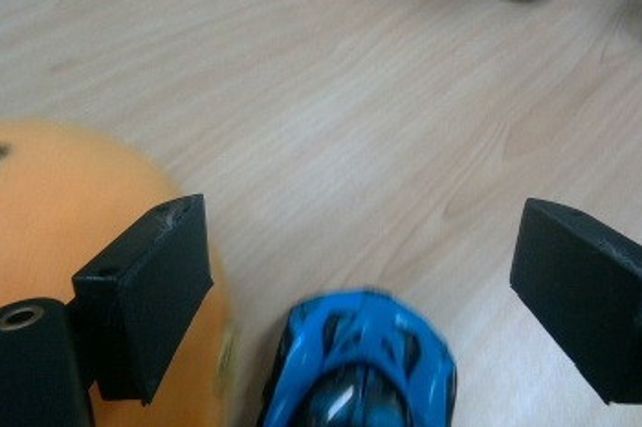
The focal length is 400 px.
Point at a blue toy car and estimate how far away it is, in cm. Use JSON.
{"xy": [364, 374], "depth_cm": 14.3}
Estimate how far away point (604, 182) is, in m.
0.22
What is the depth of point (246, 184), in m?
0.21
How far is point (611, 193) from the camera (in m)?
0.22
